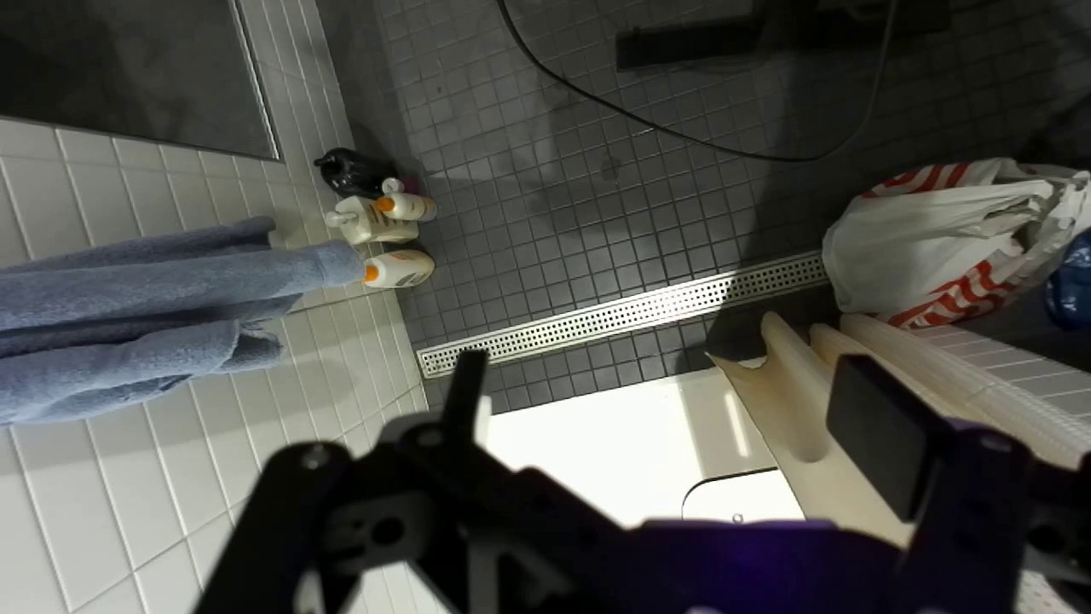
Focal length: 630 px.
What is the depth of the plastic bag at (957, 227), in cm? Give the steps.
True size ≈ 26.7 cm
Edges: (950, 164), (968, 318)
Size in pixels = √((968 - 950)² + (318 - 164)²) = 155 px
Distance = focal length · true size / size in pixels = 630 · 26.7 / 155 = 108.5 cm
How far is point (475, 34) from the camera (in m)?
1.389
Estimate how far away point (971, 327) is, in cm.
109.8
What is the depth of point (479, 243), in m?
1.445
